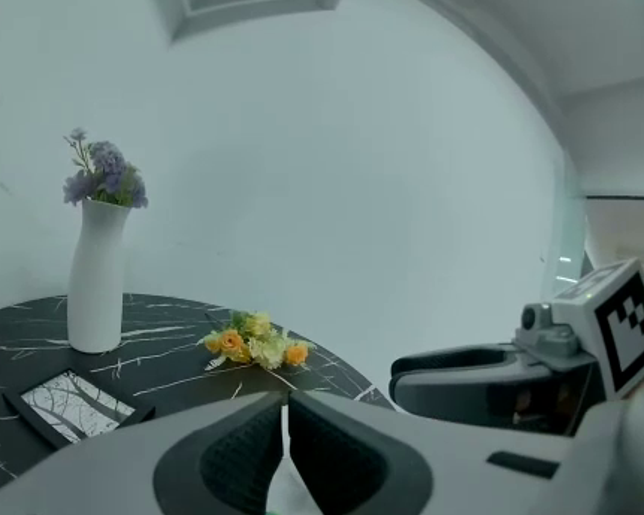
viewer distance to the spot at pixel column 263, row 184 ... 69.4 cm
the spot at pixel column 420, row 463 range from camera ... 4.4 cm
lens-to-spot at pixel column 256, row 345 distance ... 37.8 cm
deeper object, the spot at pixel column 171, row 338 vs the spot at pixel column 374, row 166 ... The spot at pixel column 374, row 166
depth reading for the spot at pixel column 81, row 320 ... 21.3 cm
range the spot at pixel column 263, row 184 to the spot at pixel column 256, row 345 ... 51.2 cm
